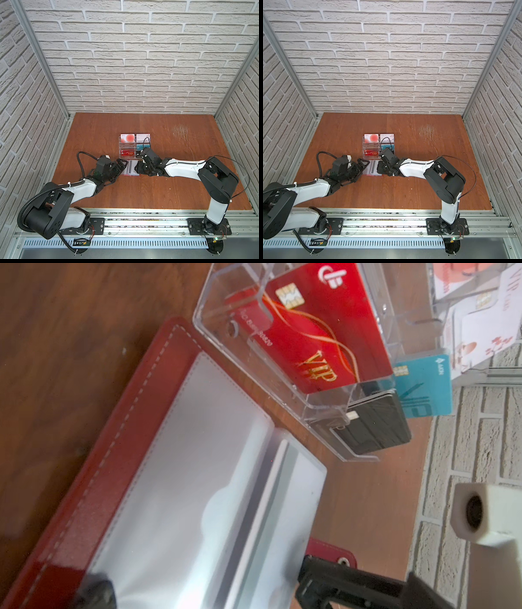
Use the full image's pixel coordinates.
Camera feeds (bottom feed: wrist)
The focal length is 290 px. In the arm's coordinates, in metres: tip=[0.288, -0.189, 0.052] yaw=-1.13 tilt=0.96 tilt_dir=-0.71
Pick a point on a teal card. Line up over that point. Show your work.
Teal card: at (432, 382)
Where the gripper would land: (192, 561)
Error right in the picture ≈ 0.159 m
Error up in the picture ≈ 0.065 m
Picture right, in the arm's axes = (cos(yaw), sin(yaw)) = (cos(-1.13), sin(-1.13)) = (0.427, -0.904)
Picture up, in the arm's axes = (-sin(yaw), cos(yaw)) = (0.904, 0.427)
Move = error right × picture right + error up × picture up = 0.159 × (0.427, -0.904) + 0.065 × (0.904, 0.427) = (0.127, -0.116) m
New position = tip + move = (0.288, -0.189) + (0.127, -0.116) = (0.415, -0.305) m
Distance to move = √(0.127² + (-0.116)²) = 0.172 m
Already lined up (within 0.02 m)? 0.172 ≥ 0.02, so no
